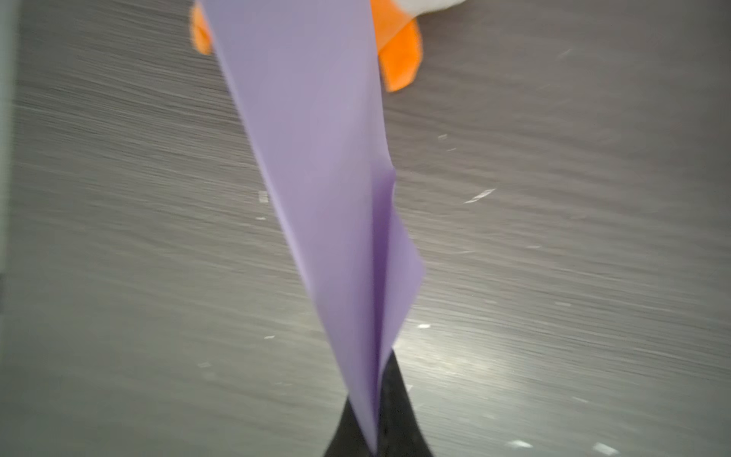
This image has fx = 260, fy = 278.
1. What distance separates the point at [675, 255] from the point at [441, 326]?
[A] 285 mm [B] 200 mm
[B] 200 mm
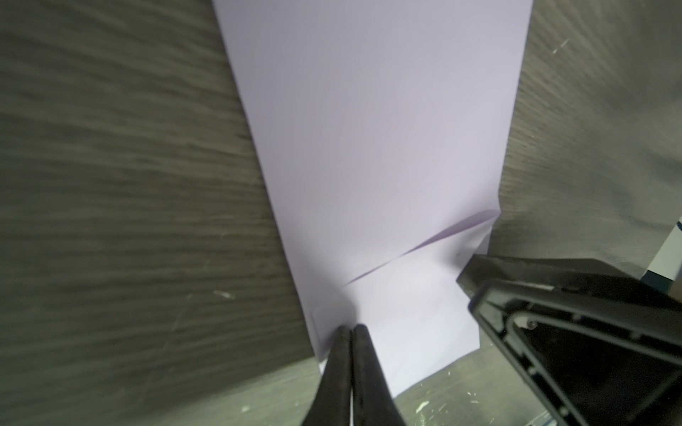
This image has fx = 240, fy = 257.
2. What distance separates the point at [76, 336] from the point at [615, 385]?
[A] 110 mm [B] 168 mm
[B] 168 mm
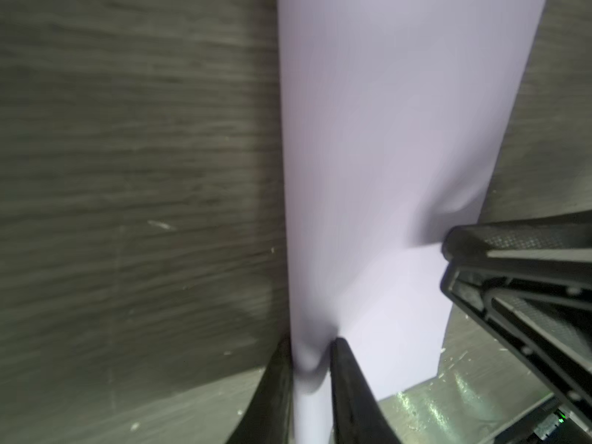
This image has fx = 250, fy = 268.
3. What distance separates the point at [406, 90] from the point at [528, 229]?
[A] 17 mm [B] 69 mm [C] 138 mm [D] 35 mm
[B] 69 mm
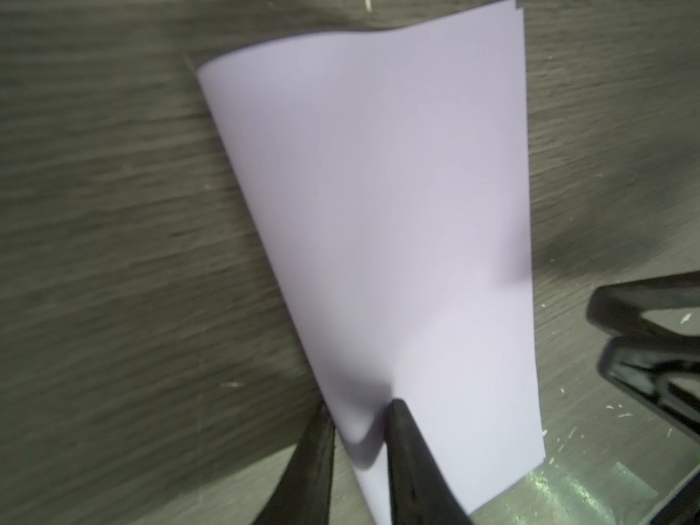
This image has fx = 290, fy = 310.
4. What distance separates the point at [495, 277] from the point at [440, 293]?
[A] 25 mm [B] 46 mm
[A] 25 mm
